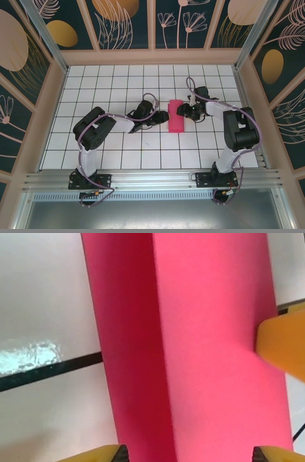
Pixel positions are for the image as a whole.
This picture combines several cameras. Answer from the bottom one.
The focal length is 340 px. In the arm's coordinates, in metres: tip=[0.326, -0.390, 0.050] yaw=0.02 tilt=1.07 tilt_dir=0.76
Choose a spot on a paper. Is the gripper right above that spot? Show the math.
Paper: pixel (204, 303)
Going straight down, the gripper lands at: (101, 447)
Gap right in the picture ≈ 0.018 m
Gap up in the picture ≈ 0.051 m
Picture right, in the arm's axes = (cos(yaw), sin(yaw)) = (cos(0.02), sin(0.02)) = (1.000, 0.020)
Picture up, in the arm's axes = (-sin(yaw), cos(yaw)) = (-0.020, 1.000)
Move = gap right × picture right + gap up × picture up = 0.018 × (1.000, 0.020) + 0.051 × (-0.020, 1.000) = (0.017, 0.051) m
Target = tip + move = (0.326, -0.390) + (0.017, 0.051) = (0.343, -0.339) m
Distance to move = √(0.017² + 0.051²) = 0.054 m
Lined up (within 0.02 m)? 0.054 ≥ 0.02, so no
